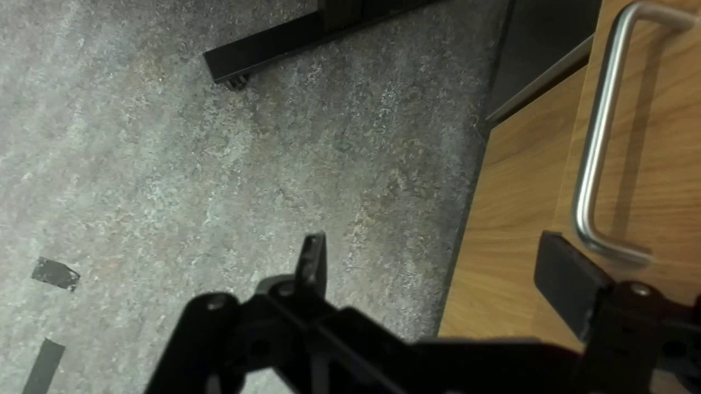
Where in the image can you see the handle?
(595, 132)

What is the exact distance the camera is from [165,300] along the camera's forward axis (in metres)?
0.87

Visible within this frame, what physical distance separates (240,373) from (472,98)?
3.066ft

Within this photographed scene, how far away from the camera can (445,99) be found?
3.095 ft

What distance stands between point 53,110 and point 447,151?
90.0 centimetres

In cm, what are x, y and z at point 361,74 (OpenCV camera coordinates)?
(2.2, -28.9, 94.0)

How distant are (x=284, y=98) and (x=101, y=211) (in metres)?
0.48

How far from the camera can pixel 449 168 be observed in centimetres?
92.9

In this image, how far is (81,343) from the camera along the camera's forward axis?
0.85 metres

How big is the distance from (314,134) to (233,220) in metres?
0.27

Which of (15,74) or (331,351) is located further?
(15,74)

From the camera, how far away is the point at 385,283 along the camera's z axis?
35.19 inches

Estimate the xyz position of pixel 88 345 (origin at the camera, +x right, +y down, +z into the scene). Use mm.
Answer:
(-561, 314, 854)

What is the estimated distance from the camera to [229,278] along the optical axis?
0.88m

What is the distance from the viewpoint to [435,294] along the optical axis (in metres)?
0.90

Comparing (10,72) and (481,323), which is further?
(10,72)

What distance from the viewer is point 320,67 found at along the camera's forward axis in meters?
0.94

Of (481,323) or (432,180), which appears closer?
(481,323)
